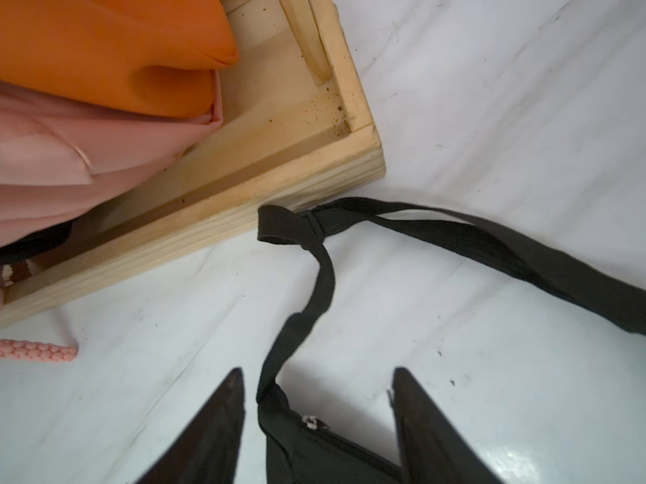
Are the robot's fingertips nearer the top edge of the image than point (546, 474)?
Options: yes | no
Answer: yes
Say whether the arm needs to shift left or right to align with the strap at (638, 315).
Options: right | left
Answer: right
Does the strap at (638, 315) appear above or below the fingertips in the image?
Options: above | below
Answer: above
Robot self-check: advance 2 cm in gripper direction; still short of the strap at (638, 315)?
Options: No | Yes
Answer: Yes
